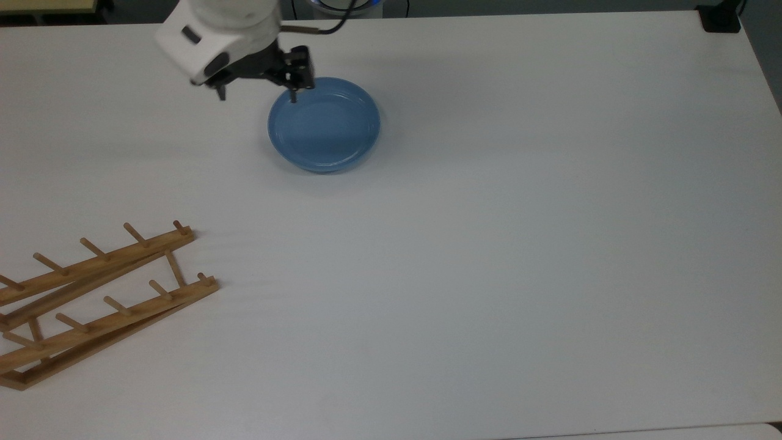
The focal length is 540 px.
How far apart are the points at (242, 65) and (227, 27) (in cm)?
7.9
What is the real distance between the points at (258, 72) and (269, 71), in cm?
4.3
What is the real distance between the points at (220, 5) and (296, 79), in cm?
20.7
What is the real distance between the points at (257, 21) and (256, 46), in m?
0.038
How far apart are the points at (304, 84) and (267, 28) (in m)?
0.146
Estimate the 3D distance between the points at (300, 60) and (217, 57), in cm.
13.3
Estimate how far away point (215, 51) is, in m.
0.531
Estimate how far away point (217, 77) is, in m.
0.674
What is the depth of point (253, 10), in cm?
51.2
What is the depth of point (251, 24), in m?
0.525
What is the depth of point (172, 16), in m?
0.534
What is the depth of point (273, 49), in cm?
60.3
